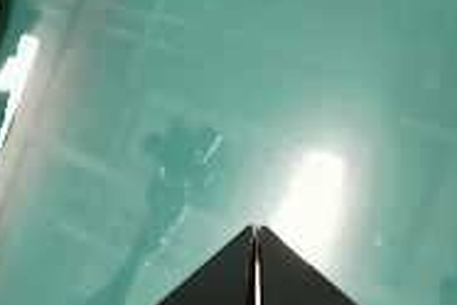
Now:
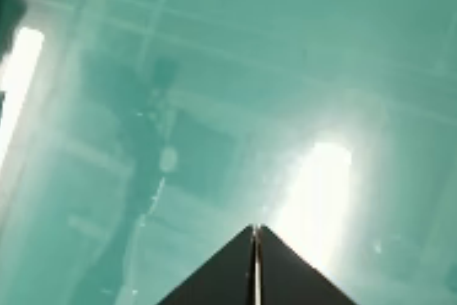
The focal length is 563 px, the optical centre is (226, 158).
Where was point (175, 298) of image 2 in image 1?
on the gripper
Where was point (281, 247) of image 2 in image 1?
on the gripper
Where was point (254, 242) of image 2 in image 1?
on the gripper
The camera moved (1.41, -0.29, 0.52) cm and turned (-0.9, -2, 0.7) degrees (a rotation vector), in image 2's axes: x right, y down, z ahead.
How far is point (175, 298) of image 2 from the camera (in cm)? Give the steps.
In image 1: it moves with the camera, so can't triangulate
Estimated depth ≈ 11.7 cm
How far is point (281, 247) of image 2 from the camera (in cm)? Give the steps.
In image 1: it moves with the camera, so can't triangulate
Estimated depth ≈ 14.8 cm
